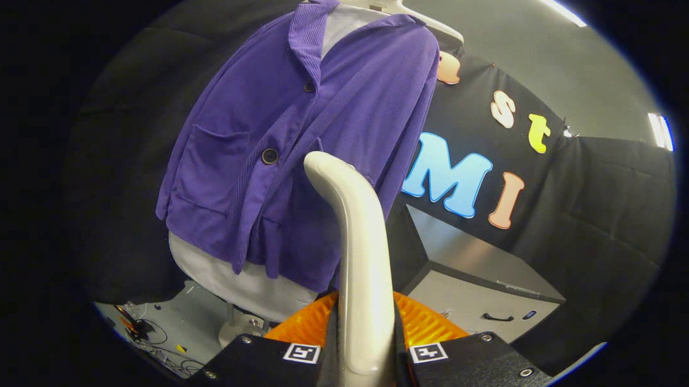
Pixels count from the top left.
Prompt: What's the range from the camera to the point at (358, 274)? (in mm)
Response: Around 112 millimetres.

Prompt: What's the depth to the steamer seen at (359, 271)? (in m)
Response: Around 0.113 metres.

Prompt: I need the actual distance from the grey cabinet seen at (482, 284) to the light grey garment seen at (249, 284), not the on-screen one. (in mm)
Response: Around 390 millimetres.

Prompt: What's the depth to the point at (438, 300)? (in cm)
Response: Around 28.2 centimetres.

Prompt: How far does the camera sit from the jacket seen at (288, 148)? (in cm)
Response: Around 25.4 centimetres.

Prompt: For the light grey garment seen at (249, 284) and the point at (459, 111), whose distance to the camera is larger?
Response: The point at (459, 111).

